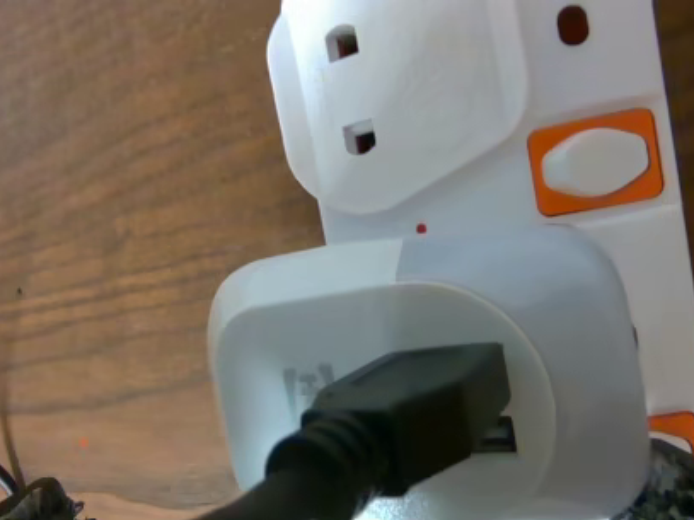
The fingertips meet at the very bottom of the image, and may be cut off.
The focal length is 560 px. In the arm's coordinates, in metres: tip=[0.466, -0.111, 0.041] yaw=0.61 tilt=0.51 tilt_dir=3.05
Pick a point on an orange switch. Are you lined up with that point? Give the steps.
Orange switch: at (563, 144)
Going straight down, the gripper lands at: (407, 423)
Gap right in the image ≈ 0.035 m
Gap up in the image ≈ 0.062 m
Image right, in the arm's axes = (cos(yaw), sin(yaw)) = (cos(0.61), sin(0.61)) = (0.820, 0.573)
Image up, in the arm's axes = (-sin(yaw), cos(yaw)) = (-0.573, 0.820)
Move = gap right × image right + gap up × image up = 0.035 × (0.820, 0.573) + 0.062 × (-0.573, 0.820) = (-0.007, 0.071) m
Goal = tip + move = (0.466, -0.111) + (-0.007, 0.071) = (0.459, -0.040) m
Length of the move = √((-0.007)² + 0.071²) = 0.071 m
Lined up (within 0.02 m)? 0.071 ≥ 0.02, so no
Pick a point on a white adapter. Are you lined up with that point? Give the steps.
White adapter: at (324, 307)
Going straight down, the gripper lands at: (407, 423)
Gap right in the image ≈ 0.004 m
Gap up in the image ≈ 0.035 m
Image right, in the arm's axes = (cos(yaw), sin(yaw)) = (cos(0.61), sin(0.61)) = (0.820, 0.573)
Image up, in the arm's axes = (-sin(yaw), cos(yaw)) = (-0.573, 0.820)
Move = gap right × image right + gap up × image up = 0.004 × (0.820, 0.573) + 0.035 × (-0.573, 0.820) = (-0.017, 0.031) m
Goal = tip + move = (0.466, -0.111) + (-0.017, 0.031) = (0.449, -0.080) m
Length of the move = √((-0.017)² + 0.031²) = 0.035 m
Lined up (within 0.02 m)? 0.035 ≥ 0.02, so no
